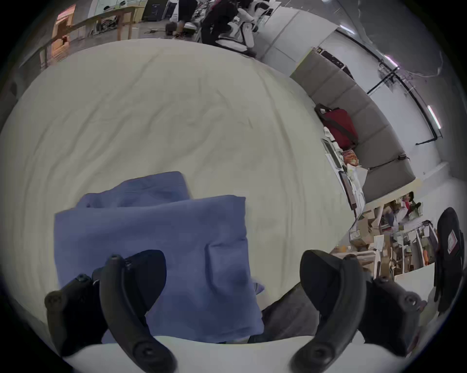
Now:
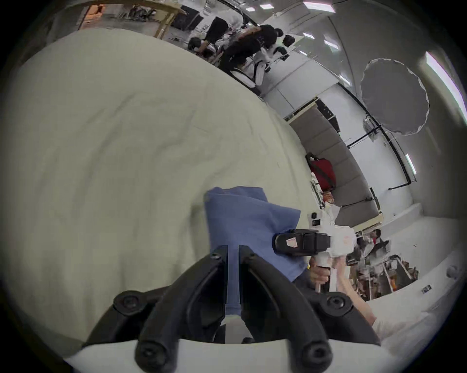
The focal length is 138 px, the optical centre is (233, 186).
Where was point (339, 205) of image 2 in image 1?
[366, 167]
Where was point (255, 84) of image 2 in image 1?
[246, 47]
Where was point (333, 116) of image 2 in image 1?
[344, 66]
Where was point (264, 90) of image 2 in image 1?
[259, 51]
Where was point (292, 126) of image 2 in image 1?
[293, 77]
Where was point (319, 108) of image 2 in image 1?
[327, 61]
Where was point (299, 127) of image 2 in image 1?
[301, 77]
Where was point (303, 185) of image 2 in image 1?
[305, 146]
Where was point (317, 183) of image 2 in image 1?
[334, 141]
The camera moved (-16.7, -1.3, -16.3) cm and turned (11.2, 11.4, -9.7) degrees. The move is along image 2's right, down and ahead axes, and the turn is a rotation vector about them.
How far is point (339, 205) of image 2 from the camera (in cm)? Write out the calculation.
In image 1: (366, 167)
Lens distortion: too large to triangulate
Depth by eye ≈ 80.3 cm
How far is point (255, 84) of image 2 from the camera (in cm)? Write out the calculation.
In image 1: (246, 47)
Lens distortion: too large to triangulate
Depth by eye ≈ 202.9 cm
